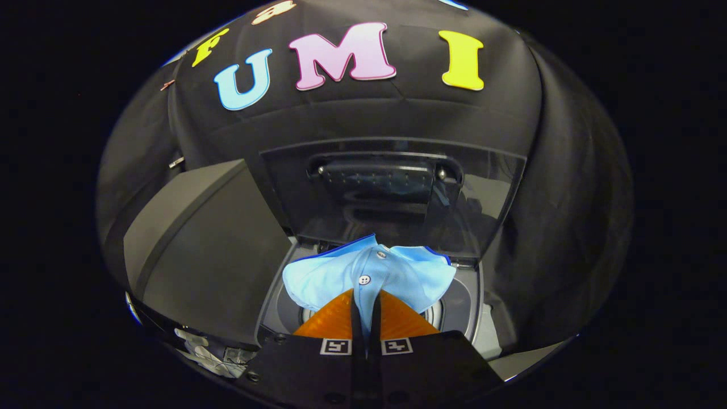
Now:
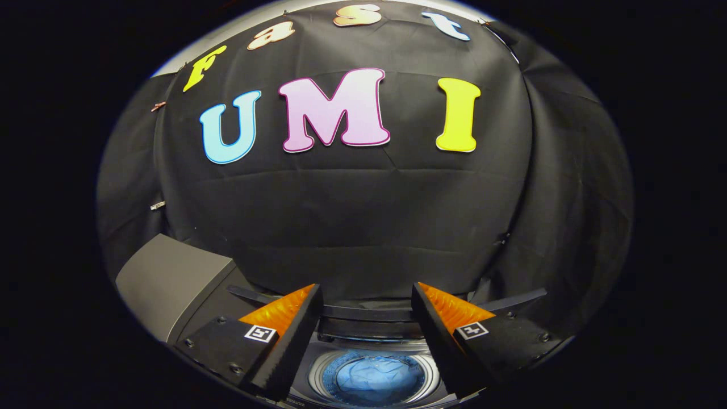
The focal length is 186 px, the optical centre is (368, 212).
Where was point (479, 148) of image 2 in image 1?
[487, 88]
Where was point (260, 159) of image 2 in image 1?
[275, 100]
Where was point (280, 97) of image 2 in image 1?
[290, 50]
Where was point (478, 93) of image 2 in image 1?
[481, 45]
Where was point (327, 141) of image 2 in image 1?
[337, 77]
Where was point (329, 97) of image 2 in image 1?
[336, 45]
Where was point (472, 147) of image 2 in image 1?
[480, 87]
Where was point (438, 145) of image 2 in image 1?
[444, 80]
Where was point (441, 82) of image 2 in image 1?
[442, 33]
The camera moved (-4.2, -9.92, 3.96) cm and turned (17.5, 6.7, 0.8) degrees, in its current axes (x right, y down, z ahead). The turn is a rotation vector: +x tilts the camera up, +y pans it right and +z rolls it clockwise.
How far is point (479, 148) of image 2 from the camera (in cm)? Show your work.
In image 1: (487, 88)
Lens distortion: too large to triangulate
Estimated depth: about 54.7 cm
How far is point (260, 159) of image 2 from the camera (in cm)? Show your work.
In image 1: (275, 100)
Lens distortion: too large to triangulate
Estimated depth: about 57.0 cm
